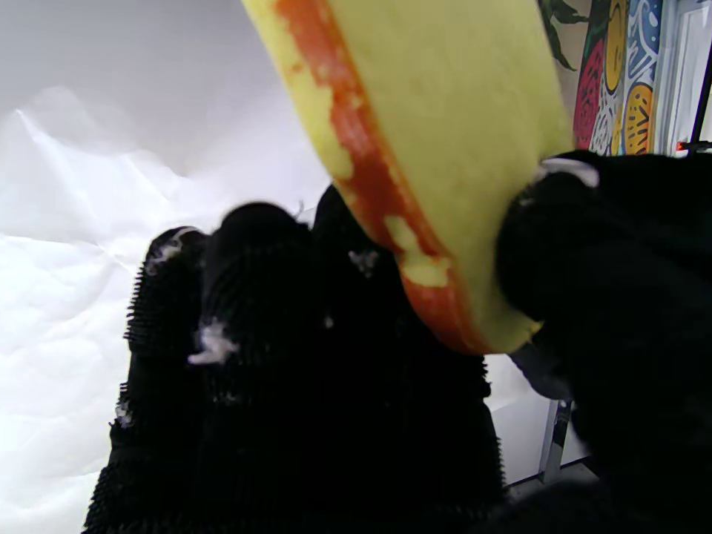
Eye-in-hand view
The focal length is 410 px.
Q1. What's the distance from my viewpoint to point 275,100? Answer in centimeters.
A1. 62.1 cm

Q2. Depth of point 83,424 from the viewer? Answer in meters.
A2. 0.606 m

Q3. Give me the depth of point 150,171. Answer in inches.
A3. 22.4 in

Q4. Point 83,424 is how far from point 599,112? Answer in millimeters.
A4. 1225 mm

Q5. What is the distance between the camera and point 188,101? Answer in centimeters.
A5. 57.9 cm

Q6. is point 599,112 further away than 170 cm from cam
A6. no

